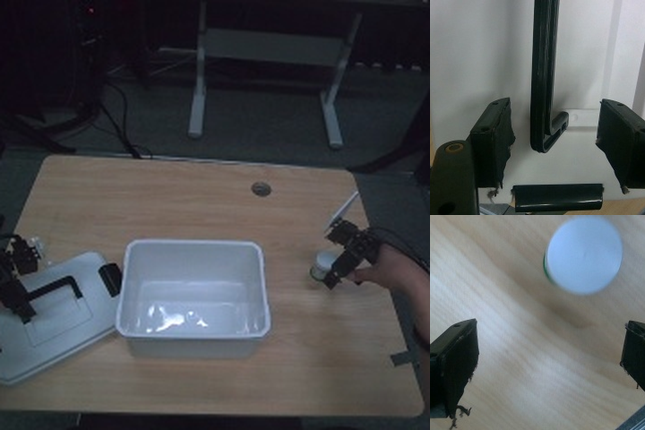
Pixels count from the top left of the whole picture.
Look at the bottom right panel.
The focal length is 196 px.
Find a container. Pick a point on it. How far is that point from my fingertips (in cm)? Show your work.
Where the fingertips would meet: pixel (546, 333), depth ≈ 11.2 cm
Container: pixel (585, 255), depth ≈ 10.2 cm
Ahead = object depth − fingertip depth = 10.2 − 11.2 = -1.0 cm
Right of the fingertips ≈ 2.0 cm
Down from the fingertips ≈ -4.2 cm
Distance = √(ahead² + right² + down²) = √((-1.0)² + 2.0² + (-4.2)²) = 4.8 cm
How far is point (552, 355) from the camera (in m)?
0.174
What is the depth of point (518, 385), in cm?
18.2
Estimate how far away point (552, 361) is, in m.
0.176
